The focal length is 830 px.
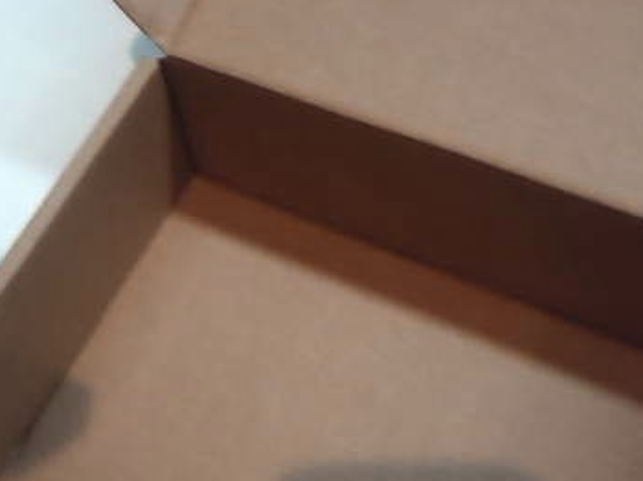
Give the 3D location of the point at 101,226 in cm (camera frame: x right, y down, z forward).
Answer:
(-6.9, -0.4, 26.1)

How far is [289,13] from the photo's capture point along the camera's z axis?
10.34 inches

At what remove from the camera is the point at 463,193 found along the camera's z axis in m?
0.25

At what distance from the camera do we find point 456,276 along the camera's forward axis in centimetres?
28.6

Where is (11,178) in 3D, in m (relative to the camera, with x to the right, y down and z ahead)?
(-0.117, -0.023, 0.312)

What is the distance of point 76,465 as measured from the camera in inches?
10.10

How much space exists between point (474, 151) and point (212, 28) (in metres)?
0.09

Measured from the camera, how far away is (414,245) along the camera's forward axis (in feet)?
0.93

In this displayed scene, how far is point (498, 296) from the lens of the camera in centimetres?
28.2

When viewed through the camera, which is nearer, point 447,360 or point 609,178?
point 609,178

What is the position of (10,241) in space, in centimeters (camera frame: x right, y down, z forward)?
(-11.3, 0.0, 29.9)

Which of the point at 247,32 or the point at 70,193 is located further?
the point at 247,32

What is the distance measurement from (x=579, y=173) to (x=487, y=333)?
2.58 inches

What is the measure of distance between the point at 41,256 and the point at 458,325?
0.13 meters

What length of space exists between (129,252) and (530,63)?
5.55 inches

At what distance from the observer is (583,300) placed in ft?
0.88

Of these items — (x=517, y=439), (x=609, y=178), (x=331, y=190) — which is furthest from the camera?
(x=331, y=190)

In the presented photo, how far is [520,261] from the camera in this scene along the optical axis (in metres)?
0.27

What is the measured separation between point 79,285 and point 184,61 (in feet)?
0.25

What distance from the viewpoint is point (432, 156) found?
0.24 metres

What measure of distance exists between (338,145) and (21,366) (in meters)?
0.12

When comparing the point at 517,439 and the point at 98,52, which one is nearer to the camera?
the point at 517,439

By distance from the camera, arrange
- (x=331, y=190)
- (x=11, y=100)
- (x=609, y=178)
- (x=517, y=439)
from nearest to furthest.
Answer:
(x=609, y=178), (x=517, y=439), (x=331, y=190), (x=11, y=100)
